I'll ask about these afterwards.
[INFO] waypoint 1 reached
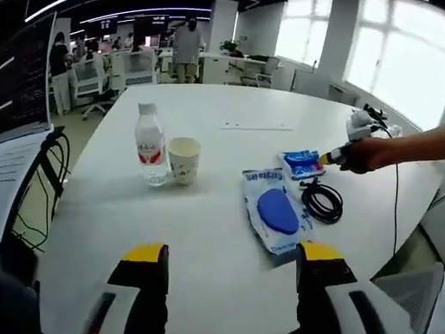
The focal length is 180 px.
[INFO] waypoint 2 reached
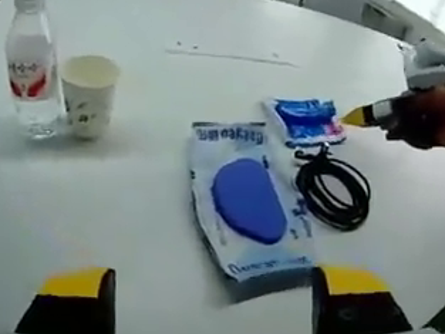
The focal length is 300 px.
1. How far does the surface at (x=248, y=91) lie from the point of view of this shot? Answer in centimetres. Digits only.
49.8
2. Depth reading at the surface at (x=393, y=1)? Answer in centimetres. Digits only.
224.1
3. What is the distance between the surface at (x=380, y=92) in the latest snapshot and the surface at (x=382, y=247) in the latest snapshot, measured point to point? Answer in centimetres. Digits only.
50.7
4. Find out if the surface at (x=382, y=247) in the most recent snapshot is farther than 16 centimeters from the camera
yes
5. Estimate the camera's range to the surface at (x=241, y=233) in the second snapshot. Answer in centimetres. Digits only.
29.4
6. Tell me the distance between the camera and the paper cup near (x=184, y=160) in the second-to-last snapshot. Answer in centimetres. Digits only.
32.9
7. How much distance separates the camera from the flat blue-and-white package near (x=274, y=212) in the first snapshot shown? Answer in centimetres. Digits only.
33.5
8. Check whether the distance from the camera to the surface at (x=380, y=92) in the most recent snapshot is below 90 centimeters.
yes
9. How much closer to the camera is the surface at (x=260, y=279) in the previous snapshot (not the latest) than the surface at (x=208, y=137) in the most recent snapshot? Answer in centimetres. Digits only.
12.8
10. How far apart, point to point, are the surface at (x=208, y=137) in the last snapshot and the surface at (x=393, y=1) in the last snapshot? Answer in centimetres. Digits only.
294.5
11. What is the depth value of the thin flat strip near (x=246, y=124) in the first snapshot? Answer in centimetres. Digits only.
64.4
